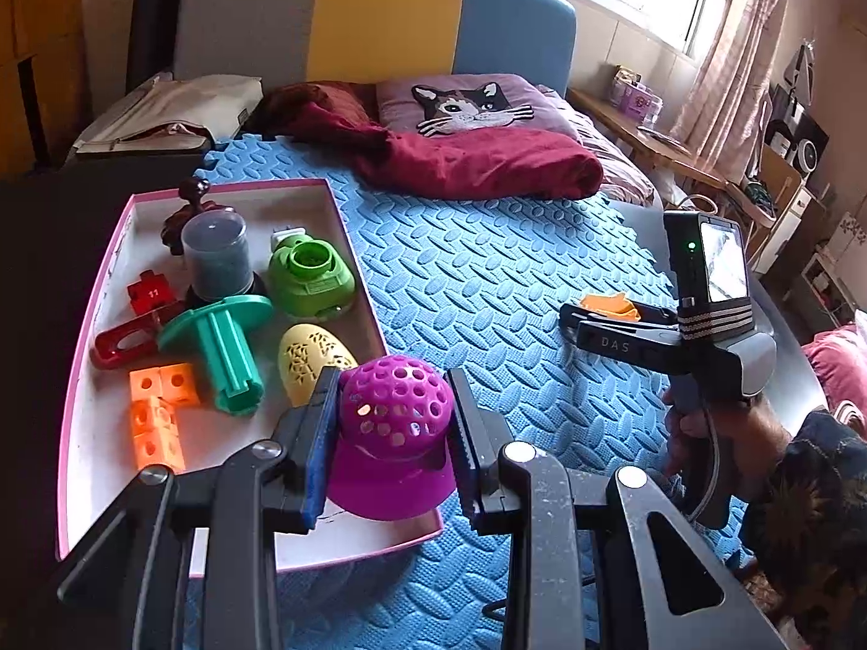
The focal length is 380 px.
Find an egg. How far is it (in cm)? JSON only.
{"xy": [309, 346], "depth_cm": 20.6}
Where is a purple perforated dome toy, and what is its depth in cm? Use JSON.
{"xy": [392, 469], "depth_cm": 10.0}
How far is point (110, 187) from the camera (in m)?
0.369
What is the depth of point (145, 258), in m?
0.267
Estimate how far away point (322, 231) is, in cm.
32.0
